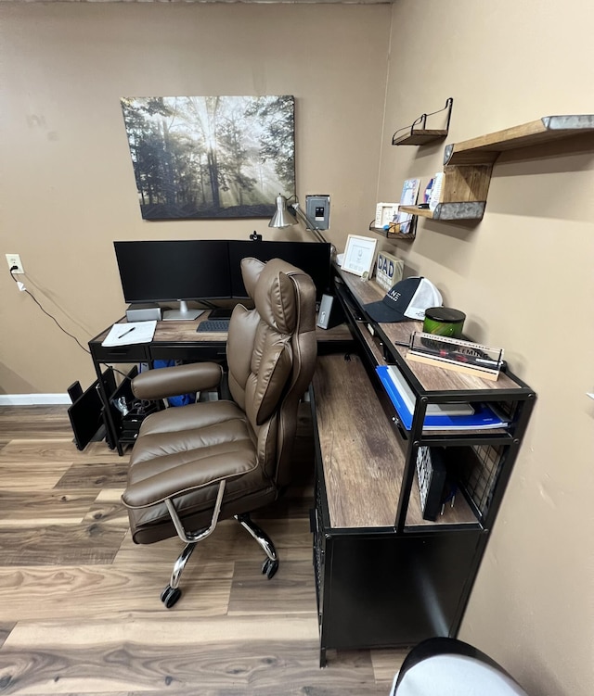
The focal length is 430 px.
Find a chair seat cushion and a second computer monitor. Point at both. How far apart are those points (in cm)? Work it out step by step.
Chair seat cushion: pixel (188, 451), depth ≈ 159.0 cm
Second computer monitor: pixel (289, 254), depth ≈ 222.9 cm
Difference across the image ≈ 94.8 cm
Depth difference = 222.9 - 159.0 = 63.9 cm
Total distance = sqrt(difference across the image^2 + depth difference^2) = sqrt(94.8^2 + 63.9^2) = 114.3 cm
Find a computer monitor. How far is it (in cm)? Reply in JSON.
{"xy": [174, 272], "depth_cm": 226.1}
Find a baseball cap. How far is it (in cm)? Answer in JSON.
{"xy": [406, 301], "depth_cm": 143.8}
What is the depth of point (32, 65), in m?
2.06
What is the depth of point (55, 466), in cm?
225.3
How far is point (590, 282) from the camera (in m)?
0.93
